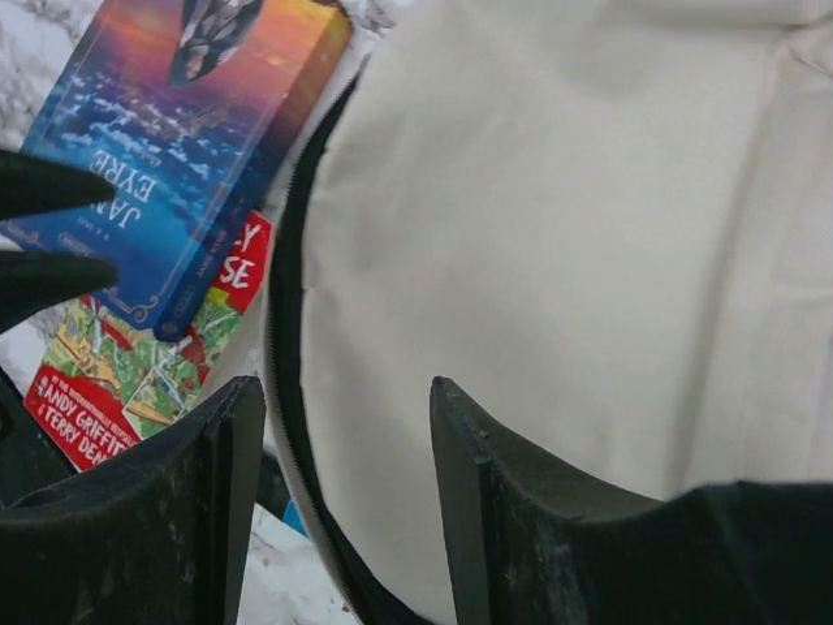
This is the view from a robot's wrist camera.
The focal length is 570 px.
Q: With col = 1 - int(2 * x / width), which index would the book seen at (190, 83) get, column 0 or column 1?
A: Column 1
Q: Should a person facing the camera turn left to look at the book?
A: No
